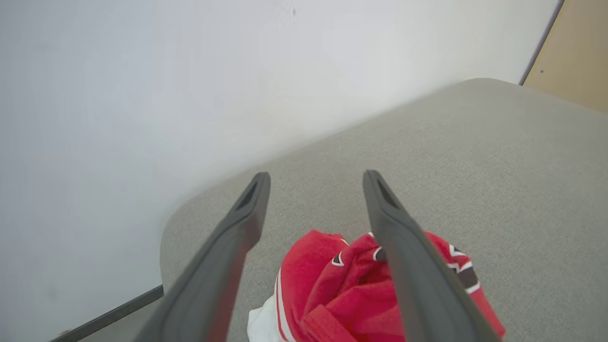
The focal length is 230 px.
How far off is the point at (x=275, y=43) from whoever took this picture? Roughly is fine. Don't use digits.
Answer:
three hundred sixty-three millimetres
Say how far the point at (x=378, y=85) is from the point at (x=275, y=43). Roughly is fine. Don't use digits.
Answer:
two hundred sixty-five millimetres
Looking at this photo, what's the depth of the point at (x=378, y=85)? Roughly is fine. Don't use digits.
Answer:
five hundred twenty-five millimetres
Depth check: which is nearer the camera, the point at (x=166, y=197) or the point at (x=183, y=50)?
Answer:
the point at (x=183, y=50)
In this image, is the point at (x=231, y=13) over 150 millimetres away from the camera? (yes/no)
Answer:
yes
